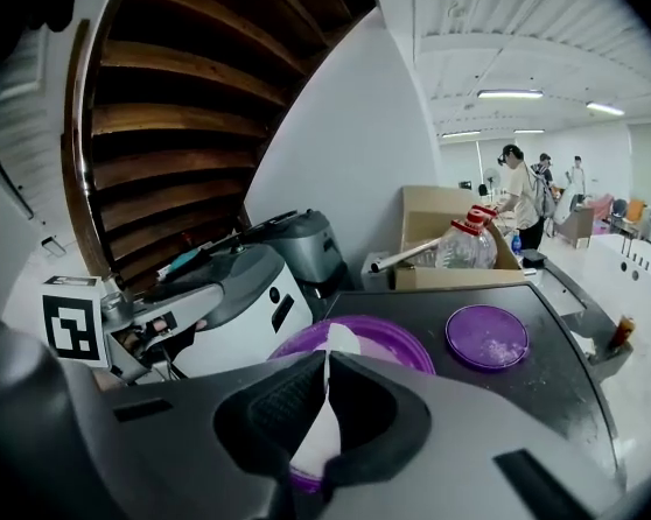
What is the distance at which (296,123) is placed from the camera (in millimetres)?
1156

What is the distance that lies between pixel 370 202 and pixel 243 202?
1.20m

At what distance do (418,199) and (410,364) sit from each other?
1149 millimetres

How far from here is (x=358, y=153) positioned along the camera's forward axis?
115.3 cm

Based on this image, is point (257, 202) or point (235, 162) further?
point (257, 202)

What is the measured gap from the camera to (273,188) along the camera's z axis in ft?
4.83

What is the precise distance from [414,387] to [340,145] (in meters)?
1.42

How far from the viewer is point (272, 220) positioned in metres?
1.04

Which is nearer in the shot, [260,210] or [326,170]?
[326,170]

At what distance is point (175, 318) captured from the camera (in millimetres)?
140

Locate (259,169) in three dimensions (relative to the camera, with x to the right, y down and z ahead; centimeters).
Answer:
(-58.3, -80.1, 142.1)

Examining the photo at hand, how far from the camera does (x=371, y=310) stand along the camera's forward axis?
1.467 feet

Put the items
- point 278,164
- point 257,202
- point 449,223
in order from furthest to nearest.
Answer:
point 257,202 > point 278,164 > point 449,223

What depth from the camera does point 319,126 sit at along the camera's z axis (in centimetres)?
113.3

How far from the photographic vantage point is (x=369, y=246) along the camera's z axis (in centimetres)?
142.9

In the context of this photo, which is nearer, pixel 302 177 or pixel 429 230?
pixel 429 230

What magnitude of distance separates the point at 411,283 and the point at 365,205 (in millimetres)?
860

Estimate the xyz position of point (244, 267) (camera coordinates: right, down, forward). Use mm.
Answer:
(-224, 20, 463)

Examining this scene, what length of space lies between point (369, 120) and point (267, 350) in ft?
4.70

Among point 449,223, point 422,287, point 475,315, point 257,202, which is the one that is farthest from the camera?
point 257,202

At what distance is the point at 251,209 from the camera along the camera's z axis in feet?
5.42

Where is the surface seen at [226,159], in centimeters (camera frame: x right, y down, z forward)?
(-73.4, -75.6, 112.6)

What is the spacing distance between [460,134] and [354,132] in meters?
4.56
